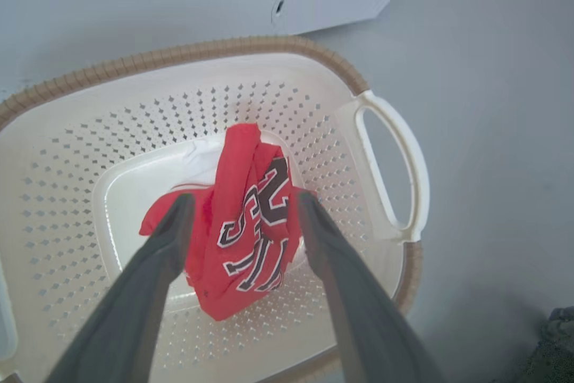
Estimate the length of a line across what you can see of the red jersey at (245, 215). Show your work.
Actual size ≈ 15.3 cm
Edges: (186, 275), (290, 170)
Size in pixels = sqrt((290 - 186)^2 + (275 - 170)^2) = 148 px
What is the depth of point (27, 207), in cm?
21.3
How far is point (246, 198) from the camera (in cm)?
25.0
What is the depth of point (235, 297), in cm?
23.1
